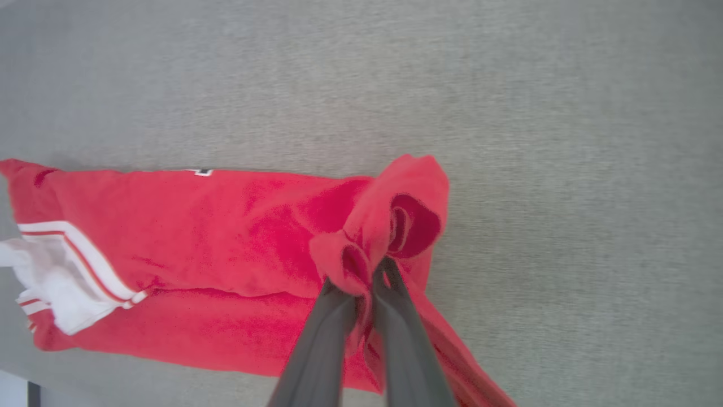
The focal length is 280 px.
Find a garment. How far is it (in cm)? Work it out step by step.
Position in the image: (171, 262)
Endpoints: (256, 172), (256, 373)
Apparent size = 373 − 172 = 201 px
Actual size ≈ 13.4 cm
Distance = focal length × actual size ÷ apparent size = 280 × 13.4 ÷ 201 = 18.7 cm
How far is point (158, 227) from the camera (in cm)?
18.9
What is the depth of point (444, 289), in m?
0.161
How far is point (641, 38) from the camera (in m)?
0.142
